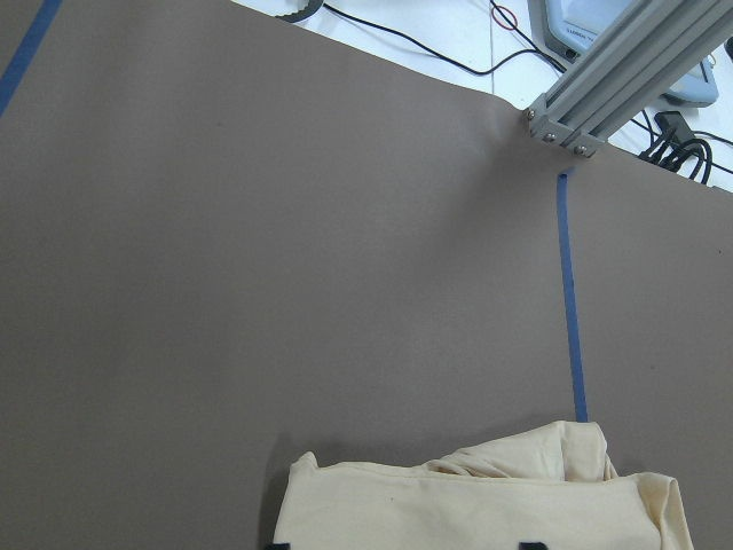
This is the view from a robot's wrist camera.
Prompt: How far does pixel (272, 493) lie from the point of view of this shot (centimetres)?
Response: 27.4 centimetres.

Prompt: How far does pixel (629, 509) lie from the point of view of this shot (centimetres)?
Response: 34.4 centimetres.

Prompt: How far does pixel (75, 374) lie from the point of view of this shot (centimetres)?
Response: 26.2 centimetres.

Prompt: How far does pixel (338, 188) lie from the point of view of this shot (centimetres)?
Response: 36.8 centimetres.

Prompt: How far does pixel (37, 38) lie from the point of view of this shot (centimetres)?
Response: 32.9 centimetres.

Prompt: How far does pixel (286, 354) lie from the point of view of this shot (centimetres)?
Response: 30.6 centimetres.

